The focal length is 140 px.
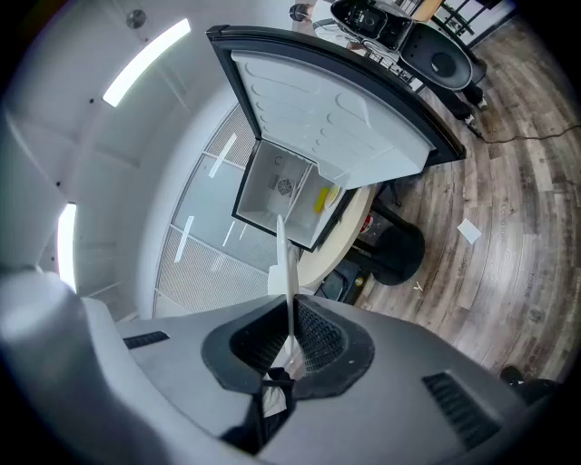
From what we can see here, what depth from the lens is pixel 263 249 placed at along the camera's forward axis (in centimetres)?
168.0

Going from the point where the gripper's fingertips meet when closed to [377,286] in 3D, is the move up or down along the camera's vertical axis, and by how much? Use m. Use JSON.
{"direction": "down", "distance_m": 0.447}

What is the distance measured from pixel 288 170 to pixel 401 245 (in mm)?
1032

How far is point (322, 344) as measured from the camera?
0.07 m

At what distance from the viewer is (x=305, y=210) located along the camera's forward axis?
0.82 meters

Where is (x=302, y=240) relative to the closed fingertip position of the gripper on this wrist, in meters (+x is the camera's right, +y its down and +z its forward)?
(0.064, 0.007, 0.606)

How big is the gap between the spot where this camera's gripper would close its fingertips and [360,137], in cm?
33.1

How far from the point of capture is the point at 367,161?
32.2 centimetres

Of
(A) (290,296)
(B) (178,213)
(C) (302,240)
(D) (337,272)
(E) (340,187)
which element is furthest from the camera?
(B) (178,213)

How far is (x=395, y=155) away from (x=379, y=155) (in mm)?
54

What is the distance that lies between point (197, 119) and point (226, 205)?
1574 millimetres

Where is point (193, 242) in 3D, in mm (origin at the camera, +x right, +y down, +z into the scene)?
(-1320, 180, 1619)

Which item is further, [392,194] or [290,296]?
[392,194]

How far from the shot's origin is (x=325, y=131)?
0.29m

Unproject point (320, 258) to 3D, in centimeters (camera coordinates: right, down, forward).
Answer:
(13.7, 14.0, 63.1)

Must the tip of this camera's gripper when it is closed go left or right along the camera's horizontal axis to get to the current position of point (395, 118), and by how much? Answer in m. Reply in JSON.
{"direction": "right", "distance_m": 0.163}

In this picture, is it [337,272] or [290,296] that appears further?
[337,272]

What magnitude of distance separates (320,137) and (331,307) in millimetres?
387

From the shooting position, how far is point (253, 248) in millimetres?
1670

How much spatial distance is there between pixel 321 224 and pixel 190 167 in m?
2.05

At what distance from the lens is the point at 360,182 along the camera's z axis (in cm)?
38.6

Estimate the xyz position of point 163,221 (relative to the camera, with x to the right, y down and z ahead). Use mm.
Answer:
(-1911, -113, 1612)

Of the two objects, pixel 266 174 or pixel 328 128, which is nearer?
pixel 328 128

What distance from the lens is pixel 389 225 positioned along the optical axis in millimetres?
1130

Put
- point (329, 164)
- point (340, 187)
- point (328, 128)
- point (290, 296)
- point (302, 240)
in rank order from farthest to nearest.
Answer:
point (302, 240)
point (340, 187)
point (329, 164)
point (328, 128)
point (290, 296)

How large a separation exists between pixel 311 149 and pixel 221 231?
158.0 cm

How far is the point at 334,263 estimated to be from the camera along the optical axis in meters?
0.51
